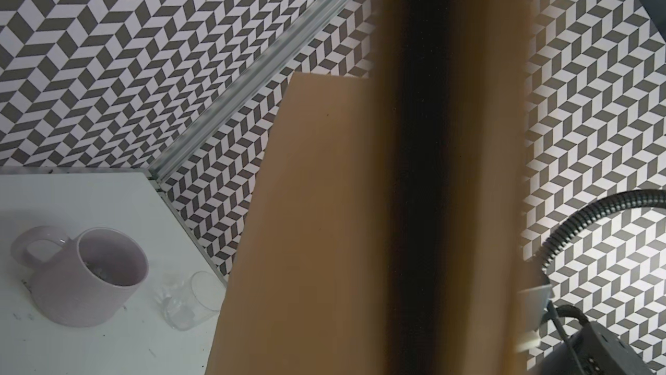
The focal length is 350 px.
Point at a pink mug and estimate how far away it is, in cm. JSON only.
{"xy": [86, 276], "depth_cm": 42.6}
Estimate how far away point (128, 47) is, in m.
0.47
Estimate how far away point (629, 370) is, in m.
0.20
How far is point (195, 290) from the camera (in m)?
0.56
